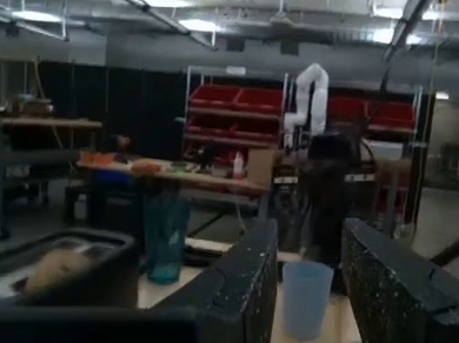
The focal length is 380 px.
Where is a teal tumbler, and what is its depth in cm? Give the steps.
Location: (165, 208)
Endpoints: (167, 192), (167, 283)
Span in pixels = 283 - 192 = 91 px
Physical span: about 17.5 cm
Distance from the camera = focal length * physical span / span in pixels = 380 * 17.5 / 91 = 73.1 cm
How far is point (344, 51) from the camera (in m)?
4.286
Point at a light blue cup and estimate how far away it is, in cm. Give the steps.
Location: (298, 315)
Endpoints: (307, 262), (307, 340)
Span in pixels = 340 - 262 = 78 px
Physical span: about 11.5 cm
Distance from the camera = focal length * physical span / span in pixels = 380 * 11.5 / 78 = 56.0 cm
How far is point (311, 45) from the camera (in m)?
4.325
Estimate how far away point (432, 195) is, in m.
4.533
